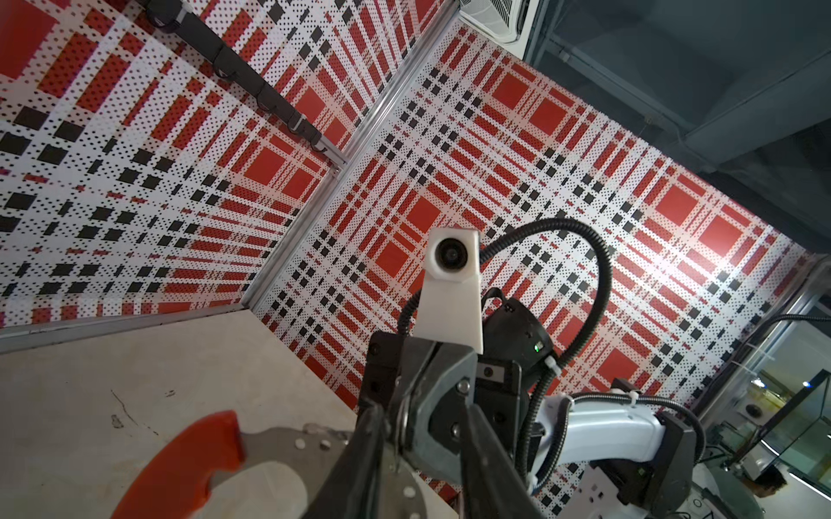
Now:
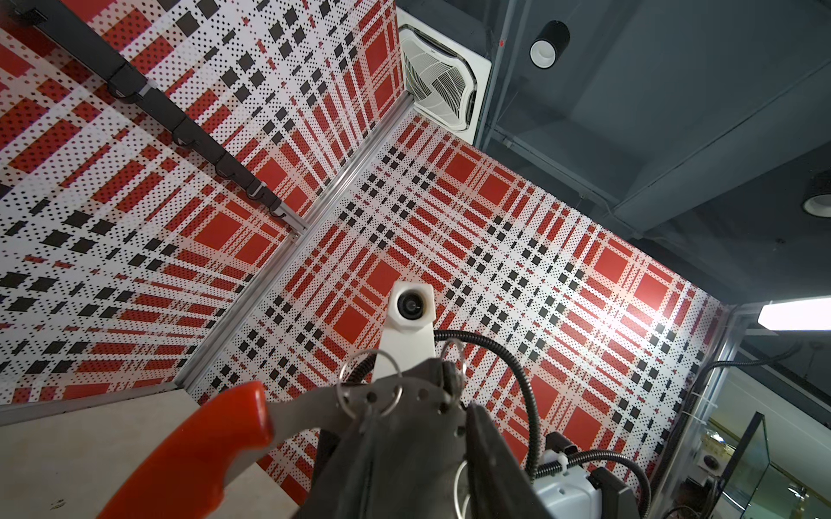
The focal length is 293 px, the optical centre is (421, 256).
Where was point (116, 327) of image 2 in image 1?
[188, 255]
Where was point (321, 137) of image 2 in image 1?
[358, 60]
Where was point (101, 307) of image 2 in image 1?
[175, 238]
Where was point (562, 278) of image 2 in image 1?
[617, 218]
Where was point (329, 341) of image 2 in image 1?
[372, 273]
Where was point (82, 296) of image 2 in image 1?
[158, 228]
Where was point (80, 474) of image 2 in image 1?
[182, 372]
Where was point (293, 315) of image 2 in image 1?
[337, 248]
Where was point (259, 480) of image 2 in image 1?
[317, 387]
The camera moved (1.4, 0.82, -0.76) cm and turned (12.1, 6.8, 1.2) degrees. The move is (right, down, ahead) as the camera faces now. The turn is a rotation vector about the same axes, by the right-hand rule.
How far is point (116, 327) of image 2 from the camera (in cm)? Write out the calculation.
Match in image 1: (188, 255)
Lens distortion: small
With the camera's turn undone = (188, 255) rotated by (-12.1, -6.8, -1.2) degrees = (118, 327)
Shift in x = 118 - 116 = 2 px, too small to triangulate
Estimated depth ≈ 53.1 cm
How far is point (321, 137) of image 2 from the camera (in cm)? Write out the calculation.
Match in image 1: (358, 60)
Lens distortion: small, but non-square pixels can throw off triangulation
Estimated depth ≈ 68.5 cm
